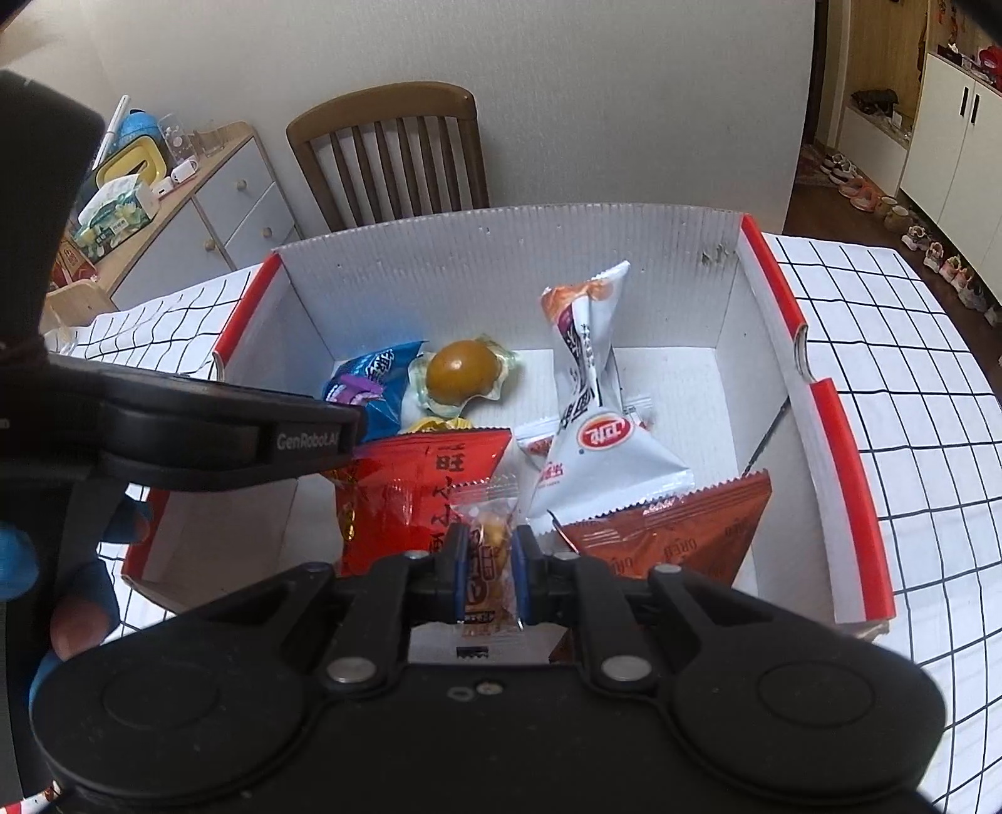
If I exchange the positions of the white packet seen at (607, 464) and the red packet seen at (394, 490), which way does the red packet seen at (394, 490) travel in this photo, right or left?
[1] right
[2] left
[1]
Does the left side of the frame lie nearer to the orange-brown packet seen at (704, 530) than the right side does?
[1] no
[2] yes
[1]
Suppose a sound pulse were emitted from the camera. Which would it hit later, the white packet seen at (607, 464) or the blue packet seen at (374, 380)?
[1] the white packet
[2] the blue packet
[2]
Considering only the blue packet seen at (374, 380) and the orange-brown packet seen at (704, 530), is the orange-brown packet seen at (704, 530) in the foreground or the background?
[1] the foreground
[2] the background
[1]
